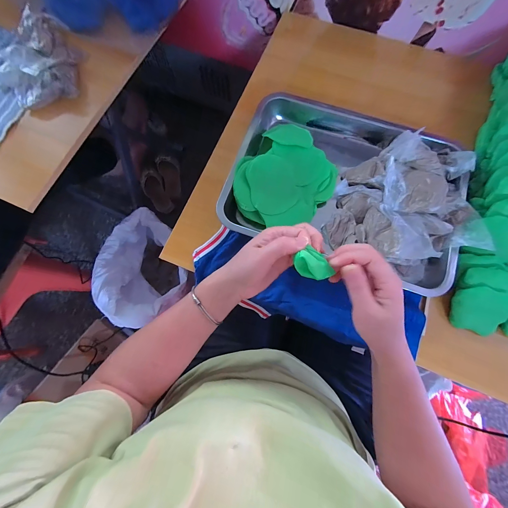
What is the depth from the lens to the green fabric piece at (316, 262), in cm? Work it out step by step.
Edges: (306, 246), (328, 279)
True size across the line of sight ≈ 4.0 cm
Size in the image = √((328 − 306)² + (279 − 246)²) = 40 px
Focal length ≈ 240 px
Depth = focal length × true size ÷ size in the image = 240 × 4.0 ÷ 40 = 24.0 cm
